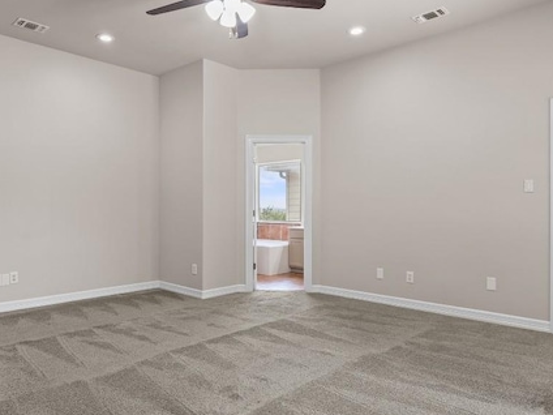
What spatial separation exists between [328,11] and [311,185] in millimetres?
2385

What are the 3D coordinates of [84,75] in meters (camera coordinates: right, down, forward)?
(-2.47, -1.69, 5.36)

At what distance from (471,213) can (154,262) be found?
4.11 meters

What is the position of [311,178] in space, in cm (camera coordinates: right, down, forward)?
(46, -40, 605)

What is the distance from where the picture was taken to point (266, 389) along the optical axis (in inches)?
111

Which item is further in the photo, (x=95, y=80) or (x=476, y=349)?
(x=95, y=80)

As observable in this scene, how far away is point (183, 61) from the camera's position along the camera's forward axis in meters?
5.64

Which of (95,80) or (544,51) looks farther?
(95,80)

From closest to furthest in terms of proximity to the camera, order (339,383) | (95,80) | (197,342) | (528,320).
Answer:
1. (339,383)
2. (197,342)
3. (528,320)
4. (95,80)

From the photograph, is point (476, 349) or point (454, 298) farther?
point (454, 298)

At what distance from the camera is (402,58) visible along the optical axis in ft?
17.4

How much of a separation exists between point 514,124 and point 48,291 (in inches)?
214

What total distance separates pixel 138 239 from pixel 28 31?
2.87 meters

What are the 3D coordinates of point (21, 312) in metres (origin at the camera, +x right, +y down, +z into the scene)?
(-2.82, 1.16, 4.57)

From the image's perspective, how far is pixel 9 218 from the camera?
15.3 ft

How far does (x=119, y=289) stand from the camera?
5705mm

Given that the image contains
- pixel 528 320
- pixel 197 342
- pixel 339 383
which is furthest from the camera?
pixel 528 320

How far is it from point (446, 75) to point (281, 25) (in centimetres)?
191

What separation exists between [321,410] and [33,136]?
4.38 meters

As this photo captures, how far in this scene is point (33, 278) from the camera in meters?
4.88

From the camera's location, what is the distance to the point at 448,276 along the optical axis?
4.97 metres

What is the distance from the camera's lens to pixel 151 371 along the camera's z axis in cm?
304

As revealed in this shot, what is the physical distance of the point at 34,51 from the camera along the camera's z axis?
4872mm
